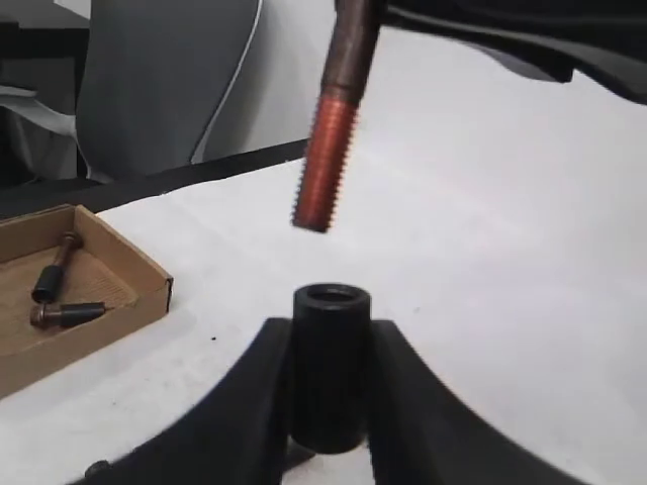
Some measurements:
Q: How far back from the lens is the upright sleeve at [332, 375] (centimetres)? A rough figure will do. Reply in plain English.
A: The camera sees the upright sleeve at [332, 375] at a depth of 10 cm.
Q: What's the range from the camera to the bolt at [330, 151] (centimetres)? A rough figure will do. Reply in plain English.
A: Looking through the camera, the bolt at [330, 151] is about 10 cm away.
Q: Distance between the upright sleeve at [332, 375] and pixel [197, 393] please
(Unit: centimetres) A rough figure will do. Reply in plain English.
A: The real-world distance between the upright sleeve at [332, 375] and pixel [197, 393] is approximately 32 cm.
Q: Is pixel [197, 393] nearer to the camera than pixel [569, 115], or the other way round? Reply in plain English.
A: Between pixel [569, 115] and pixel [197, 393], the one that comes first in depth is pixel [197, 393].
Q: Is the gap between the camera and pixel [548, 236] smaller than 30 cm? Reply YES or NO.
A: NO
Q: camera-to-pixel [421, 161] minus camera-to-pixel [575, 160] (centimetres)? A rough figure will do. Reply in plain English.
A: Relative to the camera, pixel [421, 161] is deeper than pixel [575, 160] by 15 cm.
Q: I need the actual distance from pixel [569, 115] to the bolt at [330, 151], not the on-screen one. (Unit: centimetres) A rough figure will do. Reply in plain English.
A: In the real scene, pixel [569, 115] and the bolt at [330, 151] are separated by 66 cm, point to point.
